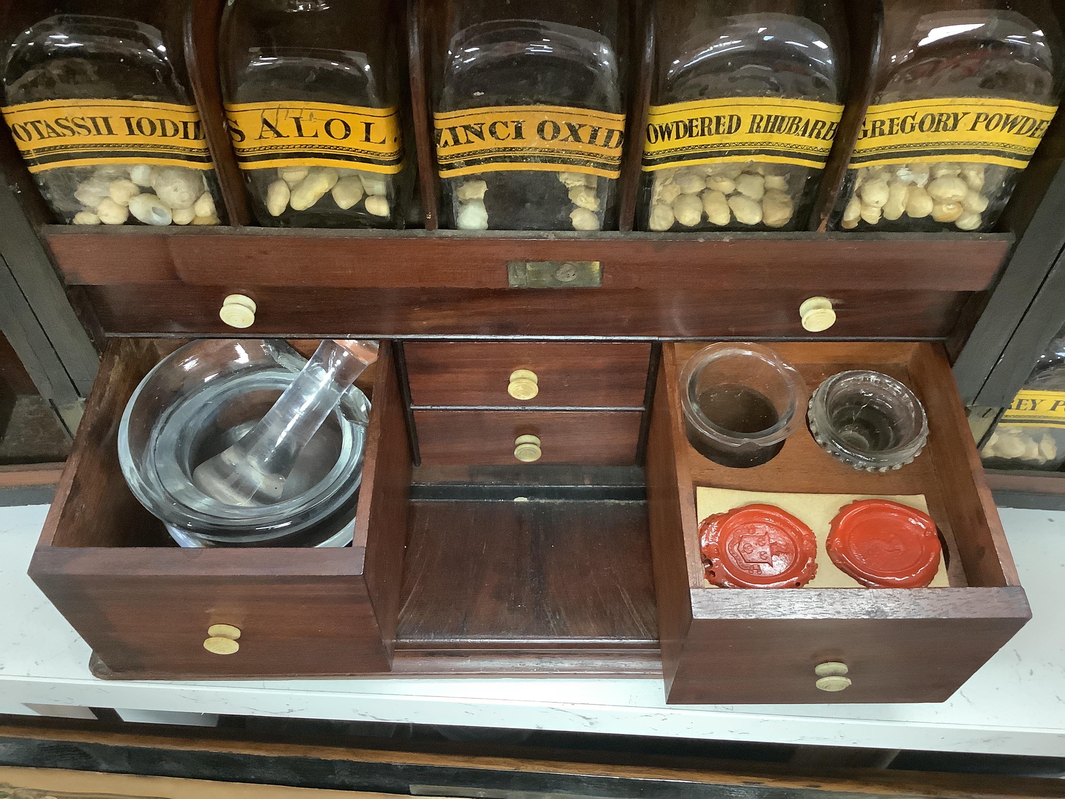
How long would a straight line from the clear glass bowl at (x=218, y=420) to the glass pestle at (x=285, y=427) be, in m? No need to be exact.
0.04
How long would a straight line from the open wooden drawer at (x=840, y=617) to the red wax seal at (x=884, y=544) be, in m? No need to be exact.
0.05
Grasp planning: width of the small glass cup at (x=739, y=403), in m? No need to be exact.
0.05
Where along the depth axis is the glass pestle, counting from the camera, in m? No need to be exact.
0.45
